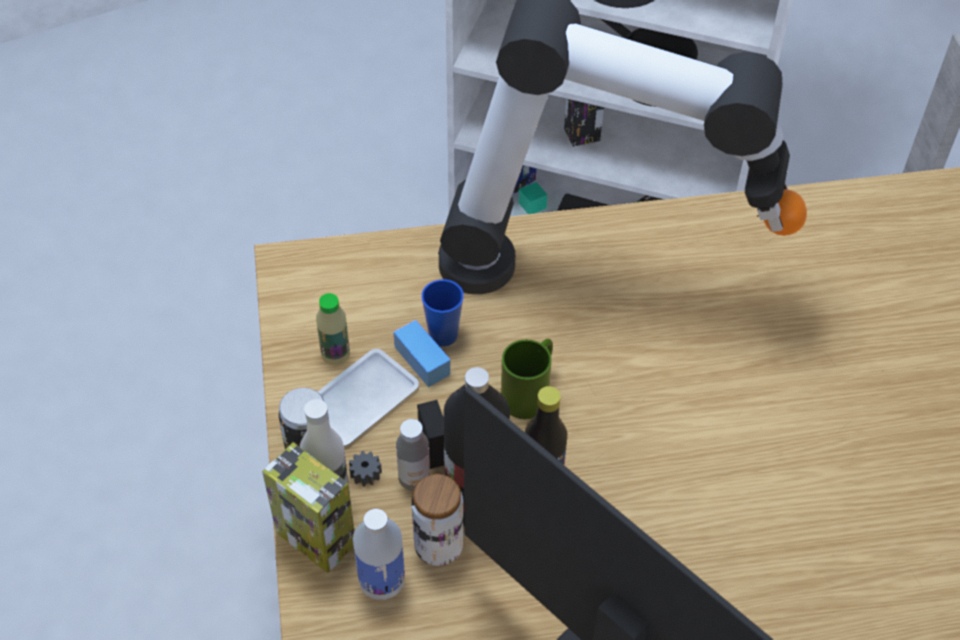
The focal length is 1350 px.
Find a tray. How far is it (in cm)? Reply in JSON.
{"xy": [367, 395], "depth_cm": 207.2}
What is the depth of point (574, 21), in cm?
182.9
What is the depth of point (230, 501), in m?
2.985
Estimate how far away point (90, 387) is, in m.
3.171
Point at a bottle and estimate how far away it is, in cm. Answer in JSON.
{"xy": [332, 330], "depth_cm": 204.2}
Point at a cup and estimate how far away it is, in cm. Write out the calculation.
Pixel: (442, 310)
Edges: (439, 280), (451, 343)
Apparent span = √((451 − 439)² + (343 − 280)²) = 64 px
True span ≈ 10.2 cm
Depth = focal length × true span / apparent span = 1350 × 10.2 / 64 = 215.2 cm
